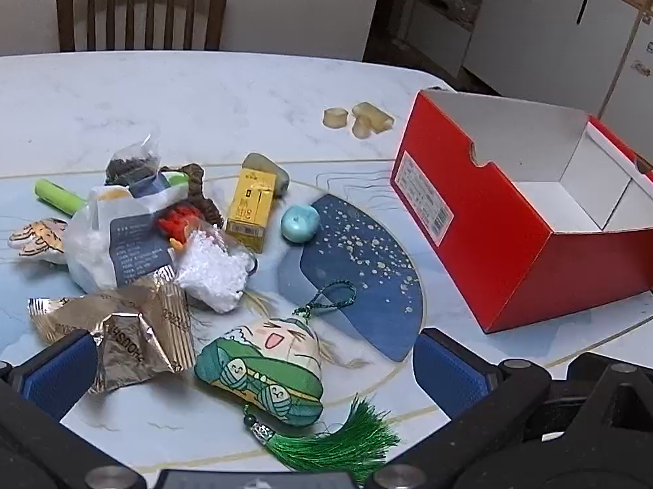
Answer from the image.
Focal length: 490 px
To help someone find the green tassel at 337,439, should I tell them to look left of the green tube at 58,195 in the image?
No.
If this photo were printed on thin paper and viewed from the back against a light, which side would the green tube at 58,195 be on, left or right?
Right.
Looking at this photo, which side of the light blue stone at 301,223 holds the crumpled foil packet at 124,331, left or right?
Left.
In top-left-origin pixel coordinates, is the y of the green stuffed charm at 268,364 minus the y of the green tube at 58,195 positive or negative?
Positive.
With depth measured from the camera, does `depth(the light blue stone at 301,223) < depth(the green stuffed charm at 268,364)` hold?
No.
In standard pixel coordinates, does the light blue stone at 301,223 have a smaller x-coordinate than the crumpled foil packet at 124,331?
No.
